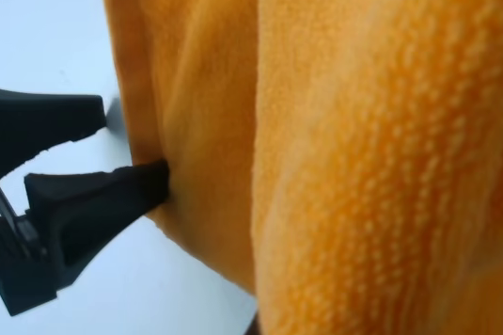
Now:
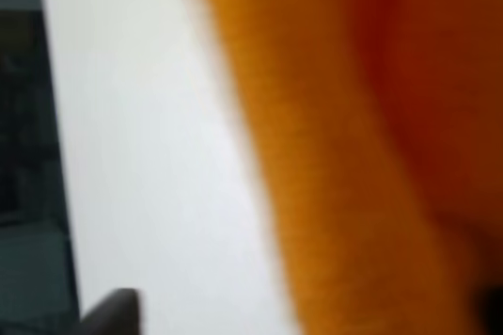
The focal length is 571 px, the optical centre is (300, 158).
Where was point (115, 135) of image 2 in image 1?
out of view
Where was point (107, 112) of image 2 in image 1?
out of view
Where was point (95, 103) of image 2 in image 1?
out of view
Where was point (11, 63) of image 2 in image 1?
out of view
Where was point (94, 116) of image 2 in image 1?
out of view
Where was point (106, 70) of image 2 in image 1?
out of view
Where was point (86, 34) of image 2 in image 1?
out of view
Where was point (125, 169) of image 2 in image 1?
out of view
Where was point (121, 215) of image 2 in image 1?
out of view
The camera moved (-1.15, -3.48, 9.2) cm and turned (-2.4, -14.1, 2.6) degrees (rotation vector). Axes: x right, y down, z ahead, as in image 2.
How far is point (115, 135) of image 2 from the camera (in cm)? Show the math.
Match in image 1: out of view, so can't triangulate
Depth by eye ≈ 41.5 cm
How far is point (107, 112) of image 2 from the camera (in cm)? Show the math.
Match in image 1: out of view, so can't triangulate
Depth by eye ≈ 42.1 cm
